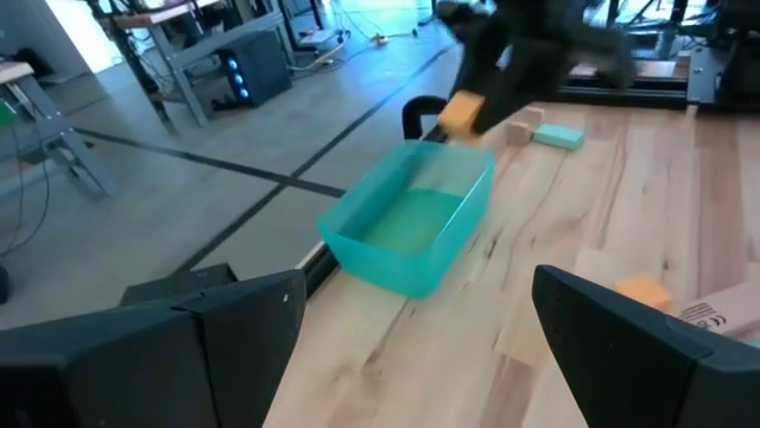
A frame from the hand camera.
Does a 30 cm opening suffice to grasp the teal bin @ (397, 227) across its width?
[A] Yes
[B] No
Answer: A
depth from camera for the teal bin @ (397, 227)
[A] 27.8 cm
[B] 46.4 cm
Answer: B
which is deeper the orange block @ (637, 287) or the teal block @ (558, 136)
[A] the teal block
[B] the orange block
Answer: A
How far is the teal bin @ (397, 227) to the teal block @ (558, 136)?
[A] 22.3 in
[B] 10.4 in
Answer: B
